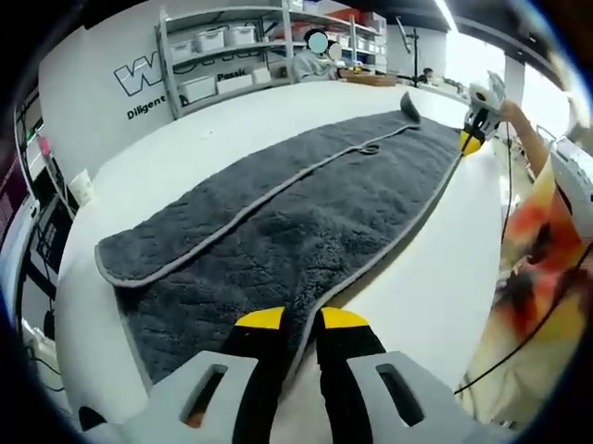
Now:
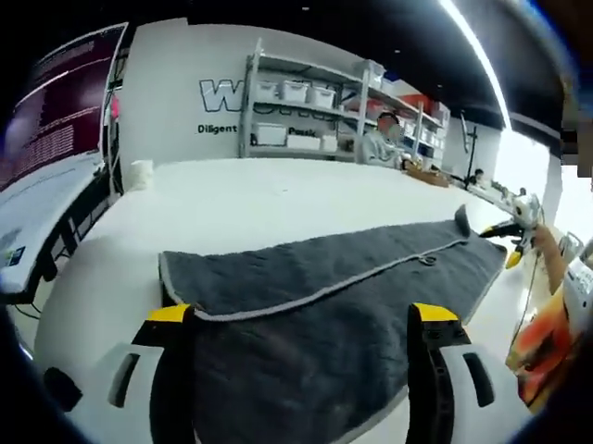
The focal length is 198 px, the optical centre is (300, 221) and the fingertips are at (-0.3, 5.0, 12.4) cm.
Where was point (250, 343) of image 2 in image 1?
[180, 293]
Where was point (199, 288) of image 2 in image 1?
[130, 259]
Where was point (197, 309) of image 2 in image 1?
[128, 279]
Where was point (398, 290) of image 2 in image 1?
[334, 186]
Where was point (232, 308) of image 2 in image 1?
[158, 265]
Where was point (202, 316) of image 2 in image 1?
[132, 284]
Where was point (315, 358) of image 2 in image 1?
[245, 287]
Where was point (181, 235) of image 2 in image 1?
[125, 223]
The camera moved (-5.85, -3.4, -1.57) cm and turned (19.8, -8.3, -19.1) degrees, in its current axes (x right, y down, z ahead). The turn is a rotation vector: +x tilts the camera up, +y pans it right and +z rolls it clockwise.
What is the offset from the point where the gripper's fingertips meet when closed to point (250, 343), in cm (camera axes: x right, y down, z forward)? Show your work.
In image 1: (180, 293)
Lens distortion: too large to triangulate
Estimated depth ≈ 13.7 cm
Right of the camera ≈ -4.1 cm
Down from the camera ≈ 10.1 cm
From the fingertips = (right, down, depth) - fingertips = (-4.1, 10.1, 13.7) - (-0.3, 5.0, 12.4) = (-3.8, 5.1, 1.3) cm
Would closing now pinch that exact spot? no
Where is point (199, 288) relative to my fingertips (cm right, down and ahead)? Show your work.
In image 1: (130, 259)
Lens distortion: too large to triangulate
Estimated depth ≈ 17.3 cm
Right of the camera ≈ -10.2 cm
Down from the camera ≈ 6.8 cm
From the fingertips = (right, down, depth) - fingertips = (-10.2, 6.8, 17.3) - (-0.3, 5.0, 12.4) = (-9.9, 1.8, 4.9) cm
Would closing now pinch that exact spot? no
